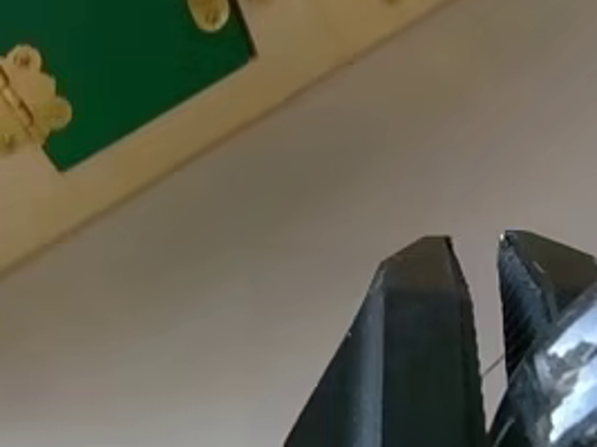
**Question:** How far is point (256, 287) from me, looking through this camera?
**Answer:** 0.236 metres.

**Question:** Depth check: is point (531, 146) in front of point (519, 255) from the camera's point of view?
**Answer:** No.

**Question:** Tell me the distance between the camera and point (200, 244).
**Answer:** 0.254 metres.

**Question:** If I'm looking through this camera, how far away is point (329, 97)?
**Answer:** 0.285 metres.

**Question:** Say the depth of point (211, 61).
**Answer:** 0.265 metres.

